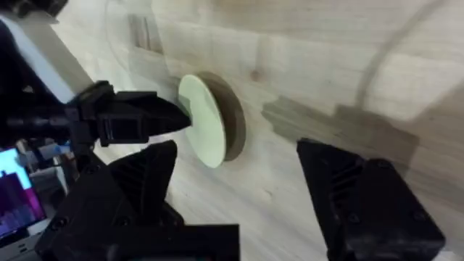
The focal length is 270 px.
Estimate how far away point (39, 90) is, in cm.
30.5
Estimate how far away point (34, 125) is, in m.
0.312
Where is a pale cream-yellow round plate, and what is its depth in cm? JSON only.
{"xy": [205, 131], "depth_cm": 32.7}
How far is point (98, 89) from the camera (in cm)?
33.1
